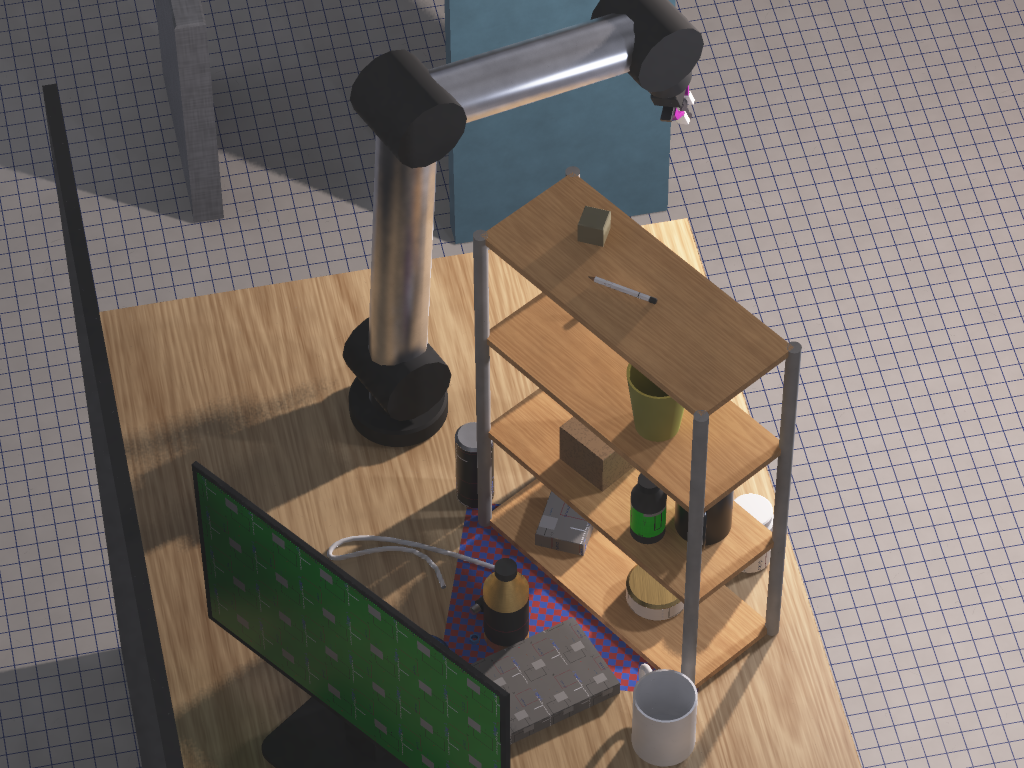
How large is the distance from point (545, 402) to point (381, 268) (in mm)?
286

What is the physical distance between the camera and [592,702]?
5.243m

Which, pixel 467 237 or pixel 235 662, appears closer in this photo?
pixel 235 662

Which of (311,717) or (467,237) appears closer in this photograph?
(311,717)

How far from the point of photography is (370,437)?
18.135 feet

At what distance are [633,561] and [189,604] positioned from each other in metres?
0.609

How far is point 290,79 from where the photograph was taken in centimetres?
714.4

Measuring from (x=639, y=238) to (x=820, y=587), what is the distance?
5.123 feet

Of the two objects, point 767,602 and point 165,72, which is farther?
point 165,72

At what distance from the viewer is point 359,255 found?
6874mm

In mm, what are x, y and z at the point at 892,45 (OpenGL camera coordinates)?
(695, 618, -7191)

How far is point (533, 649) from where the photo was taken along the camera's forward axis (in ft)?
17.326

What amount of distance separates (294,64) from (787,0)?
91.8 centimetres

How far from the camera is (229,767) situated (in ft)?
17.031

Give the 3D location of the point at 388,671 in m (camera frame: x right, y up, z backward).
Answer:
(-0.156, -0.362, -4.959)

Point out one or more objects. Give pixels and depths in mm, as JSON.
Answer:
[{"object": "box", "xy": [562, 528], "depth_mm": 5391}, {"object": "bottle", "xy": [647, 512], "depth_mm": 5109}]

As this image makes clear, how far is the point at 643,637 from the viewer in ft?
17.410

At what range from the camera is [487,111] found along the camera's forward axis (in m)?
5.148
